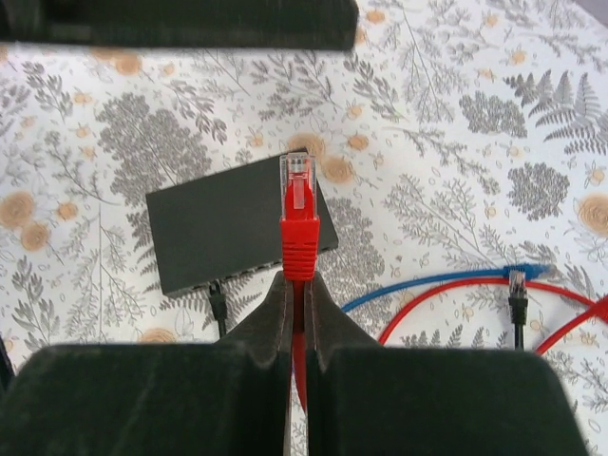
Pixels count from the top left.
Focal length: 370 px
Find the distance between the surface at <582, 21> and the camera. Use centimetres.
Roughly 42.2 centimetres.
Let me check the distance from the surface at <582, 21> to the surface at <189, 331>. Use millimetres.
Close to 541 millimetres.
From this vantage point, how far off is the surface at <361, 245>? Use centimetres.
34.8 centimetres from the camera.
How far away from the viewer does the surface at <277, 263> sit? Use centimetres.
About 33.8 centimetres from the camera.
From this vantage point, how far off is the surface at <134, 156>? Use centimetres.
39.2 centimetres, roughly.
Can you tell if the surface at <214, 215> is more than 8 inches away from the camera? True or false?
true
